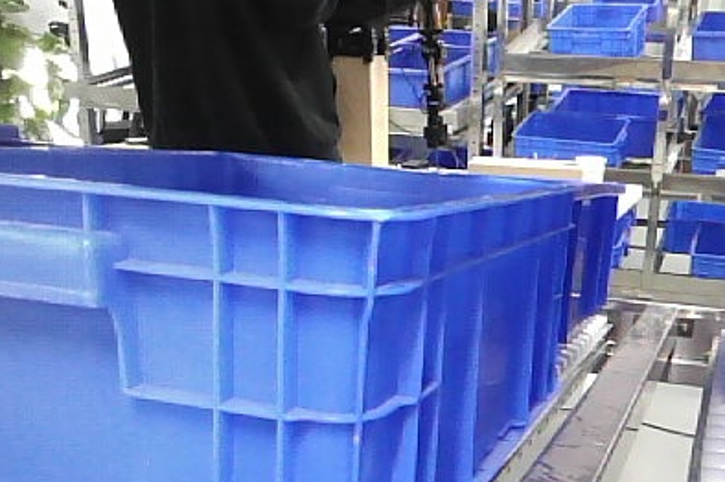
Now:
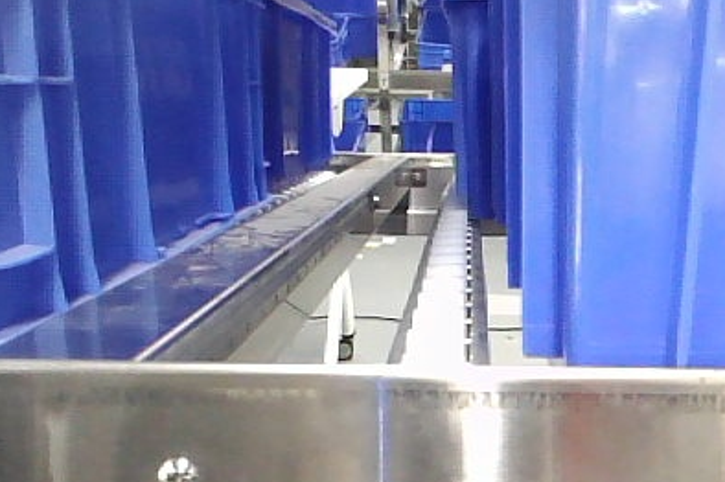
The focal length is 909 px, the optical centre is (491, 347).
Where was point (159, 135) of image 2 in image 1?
[483, 377]
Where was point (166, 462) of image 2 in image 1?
out of view
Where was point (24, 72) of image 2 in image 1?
[412, 394]
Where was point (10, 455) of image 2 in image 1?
out of view
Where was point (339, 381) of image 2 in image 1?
out of view
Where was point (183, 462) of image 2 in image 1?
out of view
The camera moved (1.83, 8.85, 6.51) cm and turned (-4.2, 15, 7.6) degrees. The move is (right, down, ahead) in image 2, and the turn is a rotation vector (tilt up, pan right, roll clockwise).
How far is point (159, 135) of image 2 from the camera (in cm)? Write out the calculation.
In image 1: (483, 377)
Lens distortion: small
Without the rotation = (483, 377) rotated by (4.2, -15, -7.6) degrees = (239, 327)
Shift in y = 327 - 135 = 192 px
Pixels from centre = 327 - 347 = -20 px
Depth = (focal length · move down - pixels from centre · move ahead) / shift = (909 · 8.85 - (-20) · 6.51) / 192 = (8044.65 - (-130.2)) / 192 = 8174.85 / 192 = 42.6 cm
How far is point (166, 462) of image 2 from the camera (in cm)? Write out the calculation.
In image 1: out of view, so can't triangulate
Depth by eye ≈ 22.5 cm
